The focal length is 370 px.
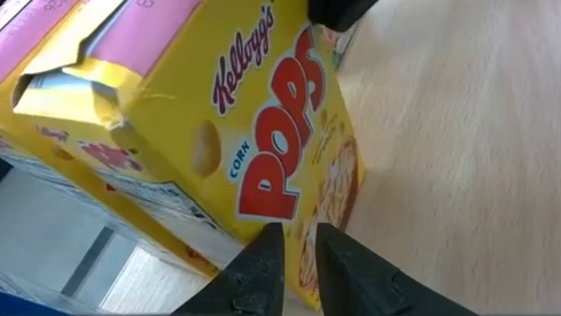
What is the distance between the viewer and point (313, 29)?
0.388 feet

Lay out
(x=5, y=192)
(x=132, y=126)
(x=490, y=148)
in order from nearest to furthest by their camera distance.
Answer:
(x=132, y=126) → (x=490, y=148) → (x=5, y=192)

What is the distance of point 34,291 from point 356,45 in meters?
0.211

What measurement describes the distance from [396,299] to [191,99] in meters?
0.054

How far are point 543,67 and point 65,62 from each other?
20.3cm

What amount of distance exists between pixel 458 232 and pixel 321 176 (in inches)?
2.52

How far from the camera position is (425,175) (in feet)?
0.559

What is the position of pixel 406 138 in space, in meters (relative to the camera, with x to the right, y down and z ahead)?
(0.062, -0.009, 0.185)

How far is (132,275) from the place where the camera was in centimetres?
19.6

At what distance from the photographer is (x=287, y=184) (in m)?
0.112

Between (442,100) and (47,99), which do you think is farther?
(442,100)

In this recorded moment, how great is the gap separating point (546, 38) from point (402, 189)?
0.359 feet

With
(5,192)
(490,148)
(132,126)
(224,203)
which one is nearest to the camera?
(132,126)

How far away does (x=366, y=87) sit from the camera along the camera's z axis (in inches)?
8.43

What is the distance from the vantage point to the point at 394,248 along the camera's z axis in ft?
0.510

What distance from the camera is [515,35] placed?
19.9 cm

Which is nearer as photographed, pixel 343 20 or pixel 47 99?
pixel 47 99

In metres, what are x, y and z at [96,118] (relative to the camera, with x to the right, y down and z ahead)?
(-0.033, -0.007, 0.065)

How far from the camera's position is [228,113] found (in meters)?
0.086

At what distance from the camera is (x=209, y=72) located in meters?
0.080

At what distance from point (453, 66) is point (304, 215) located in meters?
0.133

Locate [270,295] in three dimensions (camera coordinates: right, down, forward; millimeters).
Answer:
(-2, 24, 65)
